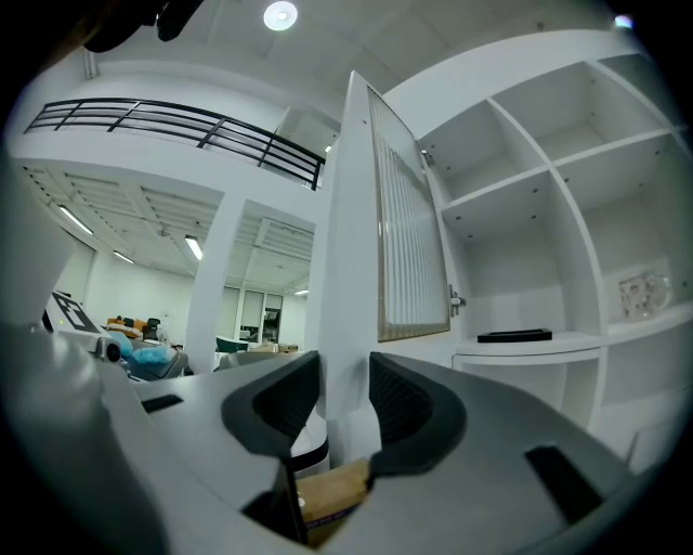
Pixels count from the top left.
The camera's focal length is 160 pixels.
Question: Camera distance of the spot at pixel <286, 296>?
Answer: approximately 571.4 centimeters

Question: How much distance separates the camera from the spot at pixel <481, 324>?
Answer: approximately 40.3 centimeters

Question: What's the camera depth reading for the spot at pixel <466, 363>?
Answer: approximately 25.3 centimeters

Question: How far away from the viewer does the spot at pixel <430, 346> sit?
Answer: approximately 18.9 centimeters

